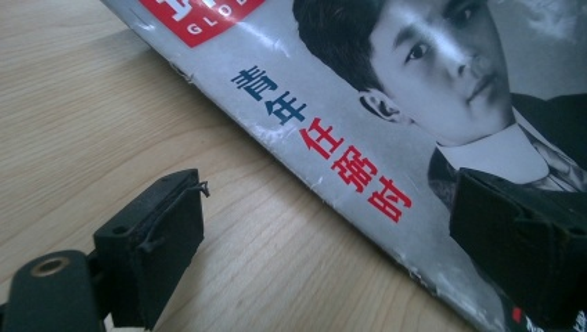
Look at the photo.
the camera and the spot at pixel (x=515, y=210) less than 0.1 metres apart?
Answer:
Yes.
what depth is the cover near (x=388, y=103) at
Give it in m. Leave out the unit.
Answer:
0.162
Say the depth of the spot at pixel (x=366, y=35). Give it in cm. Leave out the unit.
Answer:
16.9
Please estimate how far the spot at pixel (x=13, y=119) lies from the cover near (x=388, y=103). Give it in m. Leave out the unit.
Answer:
0.172
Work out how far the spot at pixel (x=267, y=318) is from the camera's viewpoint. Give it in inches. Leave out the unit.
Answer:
4.0
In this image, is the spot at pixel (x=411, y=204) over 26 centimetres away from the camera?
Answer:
No.
